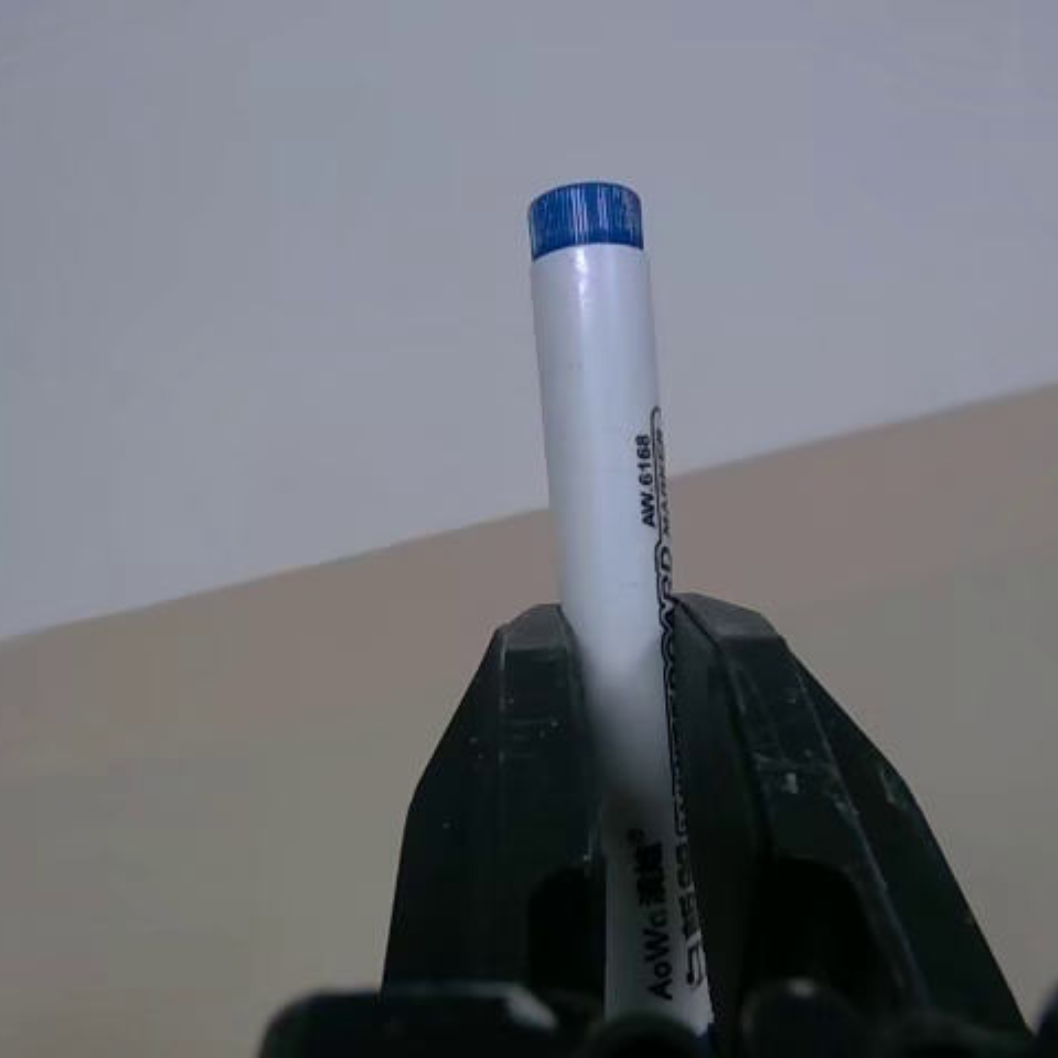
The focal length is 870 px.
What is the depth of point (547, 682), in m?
0.074
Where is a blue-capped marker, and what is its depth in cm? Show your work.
Location: (605, 486)
Opposite edges: (562, 613), (674, 604)
Apparent size = sqrt((674 - 562)**2 + (613 - 604)**2) = 112 px
Actual size ~ 1.2 cm
Depth = focal length * actual size / apparent size = 870 * 1.2 / 112 = 9.3 cm
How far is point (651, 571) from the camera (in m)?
0.091
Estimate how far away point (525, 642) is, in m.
0.081
